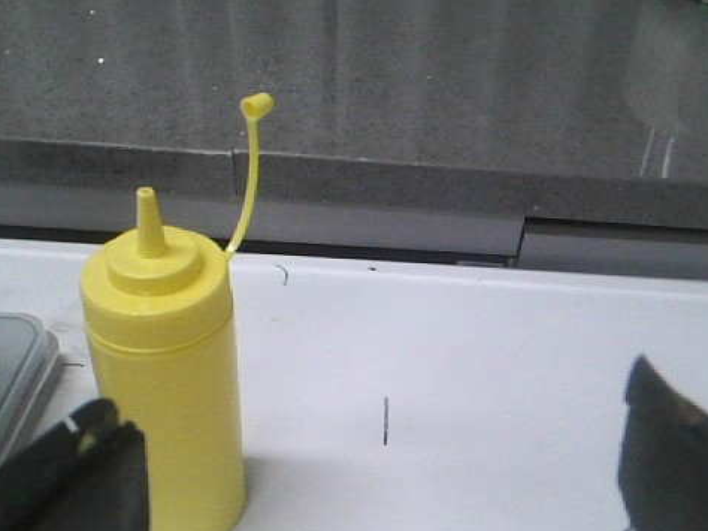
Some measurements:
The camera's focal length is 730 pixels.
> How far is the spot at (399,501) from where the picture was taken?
0.420 m
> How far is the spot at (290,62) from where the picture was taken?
0.683 m
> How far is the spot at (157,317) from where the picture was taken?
0.294 m
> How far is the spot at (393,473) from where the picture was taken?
0.435 m
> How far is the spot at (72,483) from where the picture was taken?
0.080 m
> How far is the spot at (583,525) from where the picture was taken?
0.412 m
